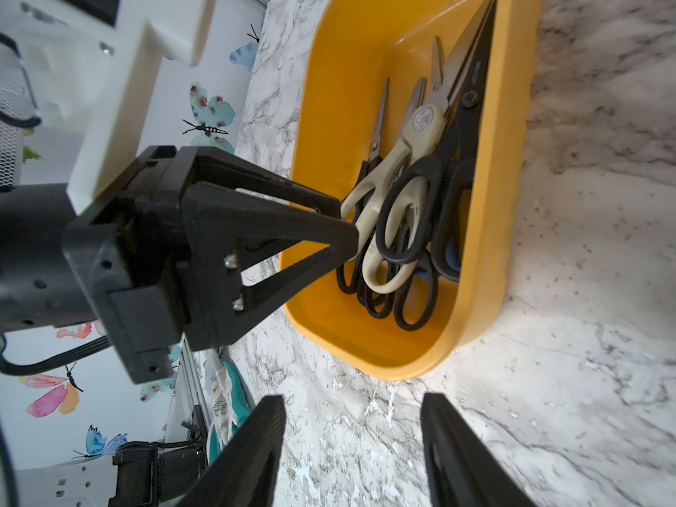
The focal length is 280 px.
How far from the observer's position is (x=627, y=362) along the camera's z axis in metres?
0.12

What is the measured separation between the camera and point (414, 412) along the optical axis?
0.20 meters

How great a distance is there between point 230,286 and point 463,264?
89 mm

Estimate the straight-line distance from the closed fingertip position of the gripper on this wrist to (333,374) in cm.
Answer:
18.1

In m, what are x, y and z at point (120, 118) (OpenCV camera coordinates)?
(-0.069, -0.040, 0.091)

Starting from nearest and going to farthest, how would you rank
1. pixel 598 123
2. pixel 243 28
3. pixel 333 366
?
pixel 598 123, pixel 333 366, pixel 243 28

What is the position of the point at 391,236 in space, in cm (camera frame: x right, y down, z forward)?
(3.1, -0.9, 16.0)

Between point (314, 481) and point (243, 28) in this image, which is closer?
point (314, 481)

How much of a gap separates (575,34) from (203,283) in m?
0.21

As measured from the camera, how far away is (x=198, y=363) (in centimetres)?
60.8

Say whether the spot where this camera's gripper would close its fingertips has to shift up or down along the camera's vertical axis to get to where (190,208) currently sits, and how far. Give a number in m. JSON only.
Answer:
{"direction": "up", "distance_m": 0.064}

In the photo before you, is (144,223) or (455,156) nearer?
(144,223)

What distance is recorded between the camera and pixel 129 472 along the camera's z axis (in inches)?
16.28

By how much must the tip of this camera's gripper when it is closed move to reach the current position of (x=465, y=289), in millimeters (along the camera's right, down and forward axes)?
(45, -37, 10)

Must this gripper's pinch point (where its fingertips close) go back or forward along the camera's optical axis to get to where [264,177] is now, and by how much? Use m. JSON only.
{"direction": "forward", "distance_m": 0.042}

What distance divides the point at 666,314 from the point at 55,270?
0.23 meters

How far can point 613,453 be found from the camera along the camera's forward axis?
119 millimetres

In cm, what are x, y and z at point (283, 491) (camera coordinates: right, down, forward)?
(-5.8, 23.9, 30.9)

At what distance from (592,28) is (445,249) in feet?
0.43

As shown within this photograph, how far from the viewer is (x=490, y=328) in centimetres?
16.3

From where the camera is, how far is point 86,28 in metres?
0.08

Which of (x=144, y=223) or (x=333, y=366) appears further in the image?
(x=333, y=366)

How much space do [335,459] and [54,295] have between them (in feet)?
0.78

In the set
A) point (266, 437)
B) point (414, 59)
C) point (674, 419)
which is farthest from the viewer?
point (414, 59)

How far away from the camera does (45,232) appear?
9.6 centimetres

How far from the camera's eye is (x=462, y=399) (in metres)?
0.17

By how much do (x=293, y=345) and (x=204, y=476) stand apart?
0.887ft
